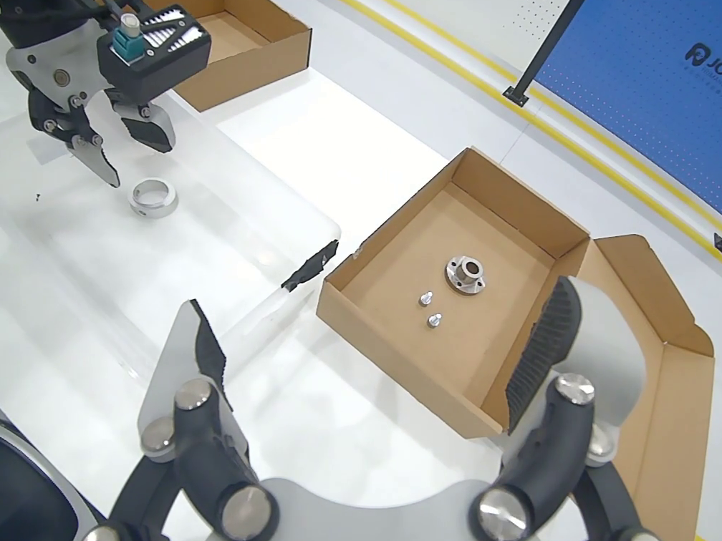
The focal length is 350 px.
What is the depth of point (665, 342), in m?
0.49
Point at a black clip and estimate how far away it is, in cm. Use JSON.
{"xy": [308, 265], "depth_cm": 29.5}
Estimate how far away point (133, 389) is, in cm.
29.8
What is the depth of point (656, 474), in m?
0.38
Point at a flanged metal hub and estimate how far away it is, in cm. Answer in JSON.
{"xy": [467, 273], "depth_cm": 43.3}
